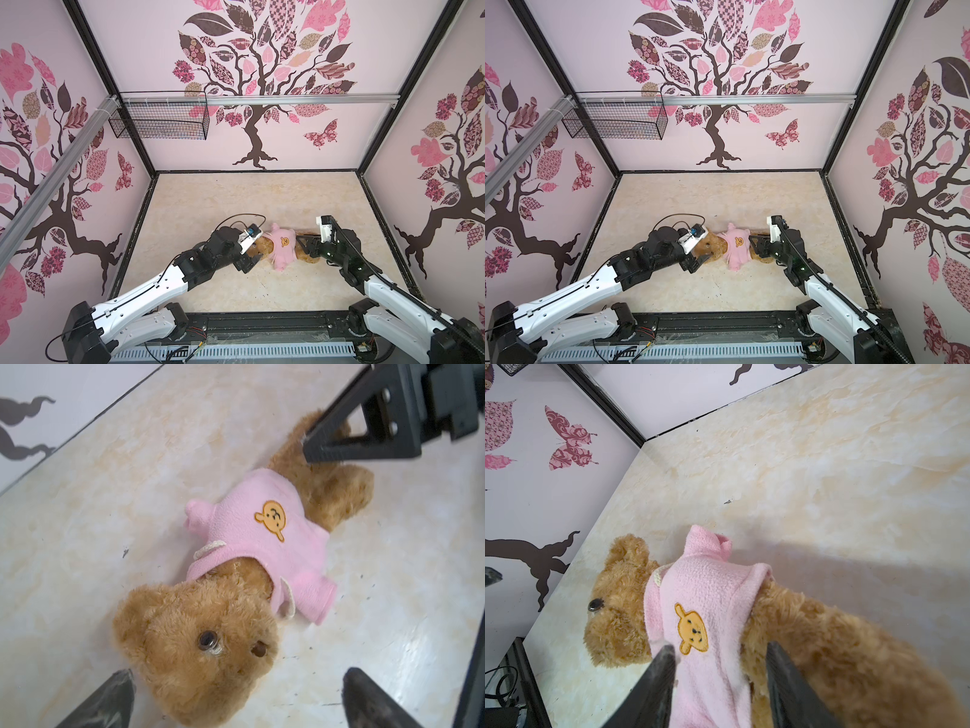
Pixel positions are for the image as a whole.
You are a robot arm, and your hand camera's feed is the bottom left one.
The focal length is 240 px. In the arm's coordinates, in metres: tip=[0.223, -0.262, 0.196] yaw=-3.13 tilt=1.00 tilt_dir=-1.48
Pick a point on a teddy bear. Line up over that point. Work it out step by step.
Teddy bear: pixel (196, 641)
Going straight down, the gripper lands at: (249, 691)
Gap right in the picture ≈ -0.037 m
Gap up in the picture ≈ 0.031 m
Picture right, in the arm's axes = (cos(yaw), sin(yaw)) = (cos(-3.13), sin(-3.13)) = (-1.000, -0.012)
Picture up, in the arm's axes = (-sin(yaw), cos(yaw)) = (0.012, -1.000)
Move = gap right × picture right + gap up × picture up = -0.037 × (-1.000, -0.012) + 0.031 × (0.012, -1.000) = (0.037, -0.031) m
Goal = tip + move = (0.223, -0.262) + (0.037, -0.031) = (0.260, -0.293) m
Distance to move = √(0.037² + (-0.031)²) = 0.048 m
Lined up before the move (within 0.02 m)? 0.048 ≥ 0.02, so no
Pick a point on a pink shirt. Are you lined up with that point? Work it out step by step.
Pink shirt: pixel (259, 530)
Going straight down, the gripper lands at: (249, 691)
Gap right in the picture ≈ 0.015 m
Gap up in the picture ≈ 0.124 m
Picture right, in the arm's axes = (cos(yaw), sin(yaw)) = (cos(-3.13), sin(-3.13)) = (-1.000, -0.012)
Picture up, in the arm's axes = (-sin(yaw), cos(yaw)) = (0.012, -1.000)
Move = gap right × picture right + gap up × picture up = 0.015 × (-1.000, -0.012) + 0.124 × (0.012, -1.000) = (-0.014, -0.124) m
Goal = tip + move = (0.223, -0.262) + (-0.014, -0.124) = (0.209, -0.386) m
Distance to move = √((-0.014)² + (-0.124)²) = 0.125 m
Lined up (within 0.02 m)? 0.125 ≥ 0.02, so no
